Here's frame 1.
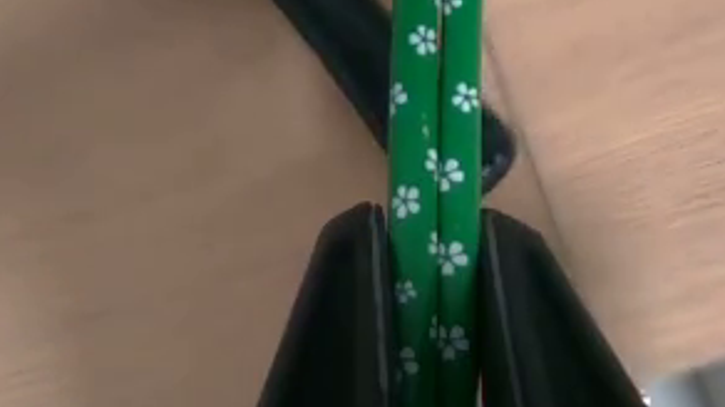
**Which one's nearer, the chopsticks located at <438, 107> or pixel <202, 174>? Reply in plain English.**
Going with the chopsticks located at <438, 107>.

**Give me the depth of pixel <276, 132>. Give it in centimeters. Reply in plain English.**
19.1 centimeters.

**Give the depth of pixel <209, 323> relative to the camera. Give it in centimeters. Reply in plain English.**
Approximately 18.2 centimeters.

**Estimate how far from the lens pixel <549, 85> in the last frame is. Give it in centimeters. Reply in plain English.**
The depth is 18.5 centimeters.

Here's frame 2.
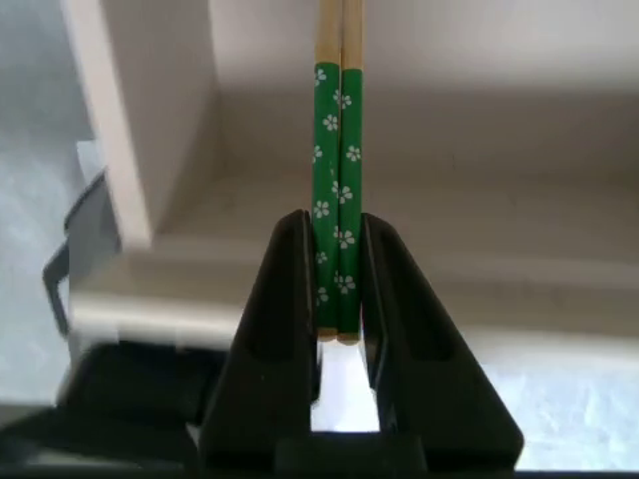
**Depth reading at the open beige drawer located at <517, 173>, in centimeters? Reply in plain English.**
Somewhere near 34.7 centimeters.

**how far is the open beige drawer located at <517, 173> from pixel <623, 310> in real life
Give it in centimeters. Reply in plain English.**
That's roughly 16.1 centimeters.

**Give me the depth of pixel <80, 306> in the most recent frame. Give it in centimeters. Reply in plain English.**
It's about 20.9 centimeters away.

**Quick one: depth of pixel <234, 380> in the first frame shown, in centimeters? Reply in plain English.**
That's 17.8 centimeters.

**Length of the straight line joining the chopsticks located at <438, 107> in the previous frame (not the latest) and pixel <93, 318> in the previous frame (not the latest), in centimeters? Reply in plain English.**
Approximately 9.5 centimeters.

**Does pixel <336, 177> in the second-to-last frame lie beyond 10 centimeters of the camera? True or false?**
true

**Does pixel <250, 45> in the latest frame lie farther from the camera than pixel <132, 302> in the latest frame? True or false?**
true

